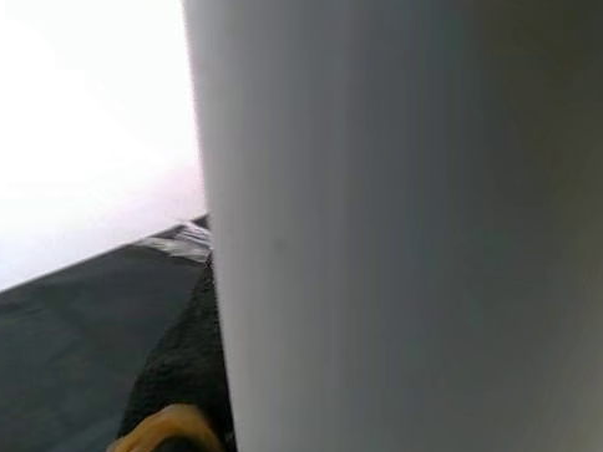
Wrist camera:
Question: The leg at (460, 211) is how far from the camera (millimetres)? Roughly is fine.
Answer: 43

Question: Depth reading at point (450, 293) (millimetres)? Roughly is fine.
Answer: 47

Question: Point (133, 451) — depth (millimetres)? Roughly is fine.
Answer: 63

